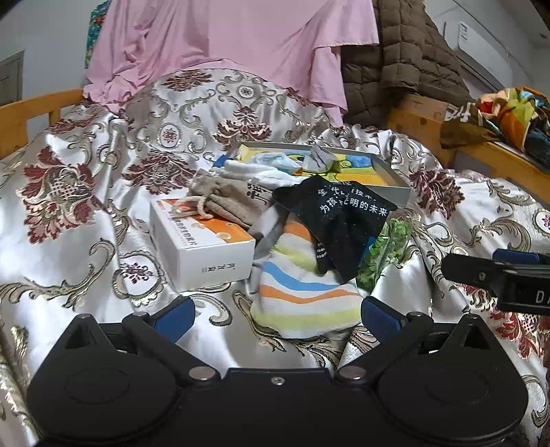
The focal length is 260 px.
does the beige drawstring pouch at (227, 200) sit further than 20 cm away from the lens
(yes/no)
Yes
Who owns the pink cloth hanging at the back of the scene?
The photo does not show who owns the pink cloth.
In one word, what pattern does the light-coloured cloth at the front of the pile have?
Striped
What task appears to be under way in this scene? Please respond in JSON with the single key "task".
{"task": "handling or sorting cloth items piled on a bed"}
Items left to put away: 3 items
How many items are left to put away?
3 items
